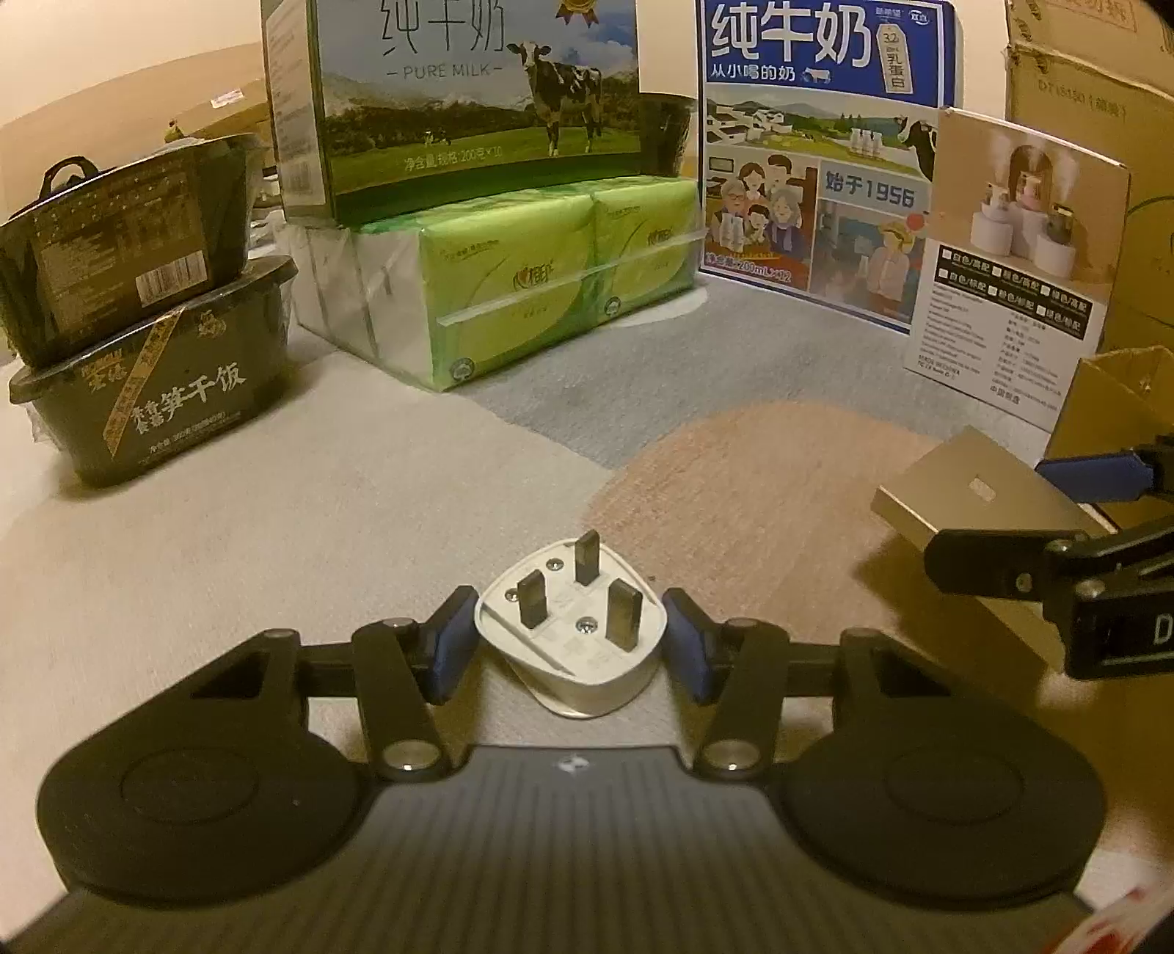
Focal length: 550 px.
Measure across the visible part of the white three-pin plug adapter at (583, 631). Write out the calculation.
Physical size ~ 4.9 cm
Edge pixels: (520, 560), (639, 694)
Size in pixels = sqrt((639 - 520)**2 + (694 - 560)**2) = 179 px
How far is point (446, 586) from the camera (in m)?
0.182
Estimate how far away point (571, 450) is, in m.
0.246
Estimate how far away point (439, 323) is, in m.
0.272
